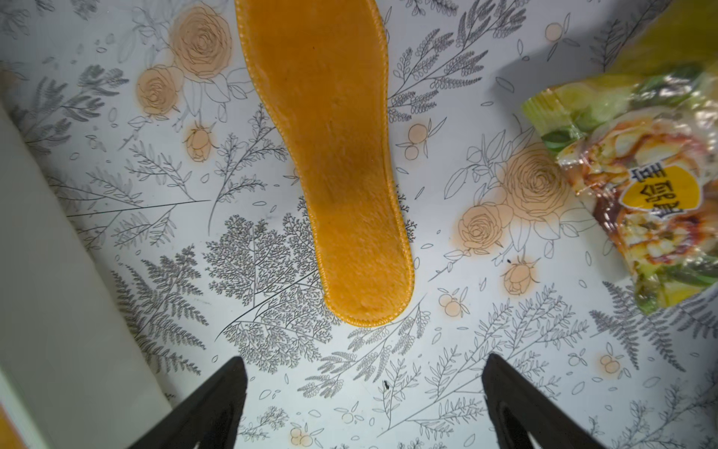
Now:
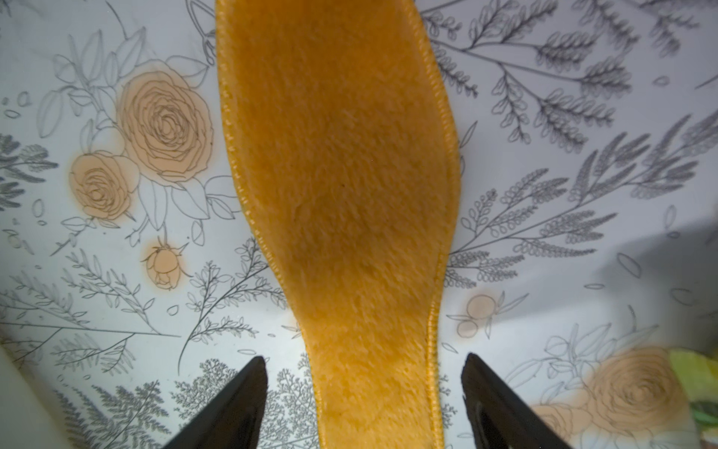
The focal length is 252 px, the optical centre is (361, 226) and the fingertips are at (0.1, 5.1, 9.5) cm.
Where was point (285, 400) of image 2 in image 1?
[290, 241]
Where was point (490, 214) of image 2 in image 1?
[410, 65]
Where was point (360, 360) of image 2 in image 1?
[338, 171]
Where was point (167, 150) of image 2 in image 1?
[202, 57]
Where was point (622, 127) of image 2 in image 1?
out of view
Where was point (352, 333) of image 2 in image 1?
[330, 149]
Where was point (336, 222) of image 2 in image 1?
[312, 73]
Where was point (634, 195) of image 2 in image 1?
[495, 36]
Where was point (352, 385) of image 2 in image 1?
[334, 193]
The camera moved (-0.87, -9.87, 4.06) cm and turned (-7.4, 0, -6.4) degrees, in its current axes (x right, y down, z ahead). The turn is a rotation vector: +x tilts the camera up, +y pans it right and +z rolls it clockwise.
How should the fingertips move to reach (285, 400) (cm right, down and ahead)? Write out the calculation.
Same point in image 1: (290, 241)
Lens distortion: small
With the camera's turn undone = (290, 241) rotated by (7.4, 0, 6.4) degrees = (290, 200)
Disparity in y = 200 − 400 = -200 px
Pixels from centre = 200 − 226 = -26 px
Depth = (focal length × move down − pixels from centre × move ahead) ÷ disparity = (252 × (-9.87) − (-26) × 4.06) ÷ (-200) = (-2487.24 − (-105.56)) ÷ (-200) = -2381.68 ÷ (-200) = 11.9 cm
Right of the camera ≈ -3.6 cm
Down from the camera ≈ 7.7 cm
From the fingertips = (right, down, depth) − fingertips = (-3.6, 7.7, 11.9) − (0.1, 5.1, 9.5) = (-3.7, 2.6, 2.4) cm
Would closing now pinch that exact spot? no
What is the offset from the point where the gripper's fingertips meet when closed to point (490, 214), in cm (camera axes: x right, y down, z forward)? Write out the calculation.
Same point in image 1: (410, 65)
Lens distortion: small, but non-square pixels can throw off triangulation
Depth by eye ≈ 9.5 cm
Right of the camera = (x − centre x) × depth ÷ focal length = (490 − 361) × 9.5 ÷ 252 = 4.9 cm
Down from the camera = (y − centre y) × depth ÷ focal length = (214 − 226) × 9.5 ÷ 252 = -0.5 cm
From the fingertips = (right, down, depth) − fingertips = (4.9, -0.5, 9.5) − (0.1, 5.1, 9.5) = (4.8, -5.6, 0.0) cm
Would closing now pinch that exact spot? no
